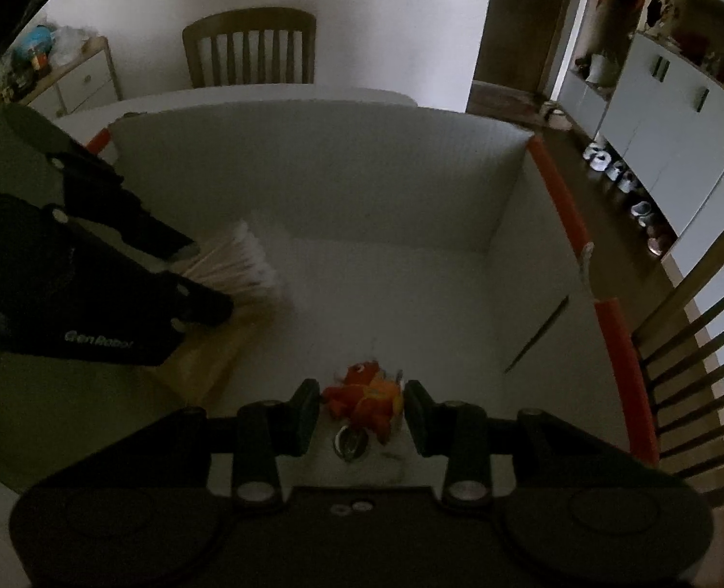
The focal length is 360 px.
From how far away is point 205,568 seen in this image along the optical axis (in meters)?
0.033

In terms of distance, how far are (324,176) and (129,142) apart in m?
0.138

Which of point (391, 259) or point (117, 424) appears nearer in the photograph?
point (117, 424)

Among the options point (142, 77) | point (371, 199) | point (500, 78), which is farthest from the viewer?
point (500, 78)

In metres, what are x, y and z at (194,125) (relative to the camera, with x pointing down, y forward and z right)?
(-0.104, 0.185, -0.102)

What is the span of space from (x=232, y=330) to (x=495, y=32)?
9.416 ft

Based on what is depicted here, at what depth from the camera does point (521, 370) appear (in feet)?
0.590

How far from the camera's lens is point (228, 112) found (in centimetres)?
18.0

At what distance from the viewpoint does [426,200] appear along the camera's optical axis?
228 mm

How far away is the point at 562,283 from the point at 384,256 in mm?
134

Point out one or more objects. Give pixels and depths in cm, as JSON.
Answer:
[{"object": "small orange plush keychain toy", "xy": [367, 399], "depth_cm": 14.7}]

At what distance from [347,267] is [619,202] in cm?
213.5

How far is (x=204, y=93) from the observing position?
1.429 feet

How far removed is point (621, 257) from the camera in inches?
54.39

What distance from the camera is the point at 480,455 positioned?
0.071 metres

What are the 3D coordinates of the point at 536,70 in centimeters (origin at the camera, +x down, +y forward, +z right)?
(-180.0, 221.2, 138.8)

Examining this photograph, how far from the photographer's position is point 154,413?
0.173m

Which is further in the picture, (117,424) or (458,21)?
(458,21)
